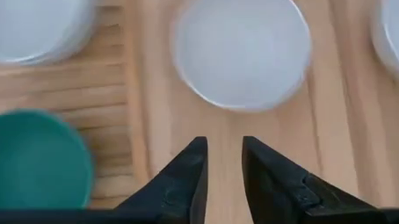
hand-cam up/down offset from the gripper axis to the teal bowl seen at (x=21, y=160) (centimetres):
13 down
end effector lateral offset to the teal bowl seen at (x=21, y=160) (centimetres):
24 left
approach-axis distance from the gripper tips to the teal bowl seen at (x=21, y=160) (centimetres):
20
